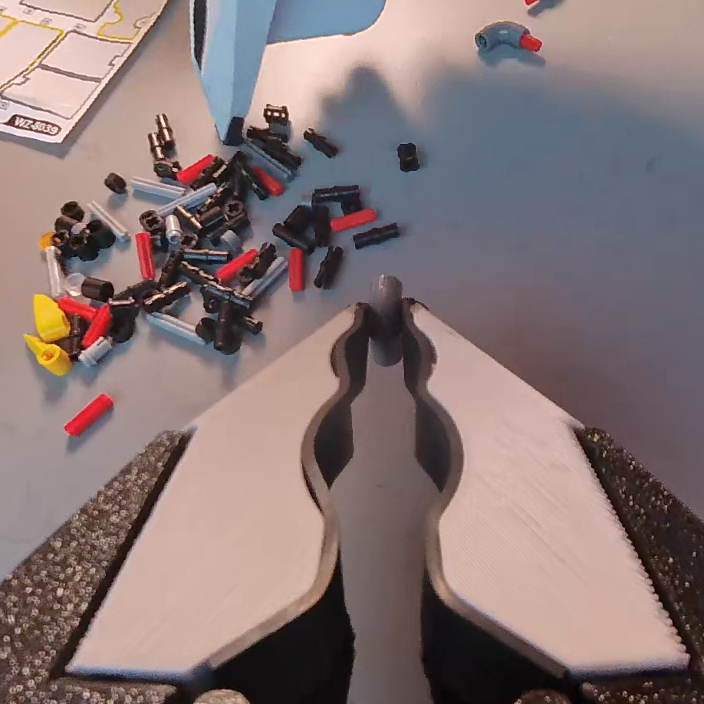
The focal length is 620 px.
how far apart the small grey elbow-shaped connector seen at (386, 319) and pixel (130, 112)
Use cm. 18.7 cm
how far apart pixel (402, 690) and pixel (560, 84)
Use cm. 22.1 cm
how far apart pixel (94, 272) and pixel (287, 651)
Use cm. 19.7 cm
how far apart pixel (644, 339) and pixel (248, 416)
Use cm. 13.7 cm
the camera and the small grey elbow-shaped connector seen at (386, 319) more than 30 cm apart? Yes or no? no
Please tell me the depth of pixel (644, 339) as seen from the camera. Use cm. 18.5 cm
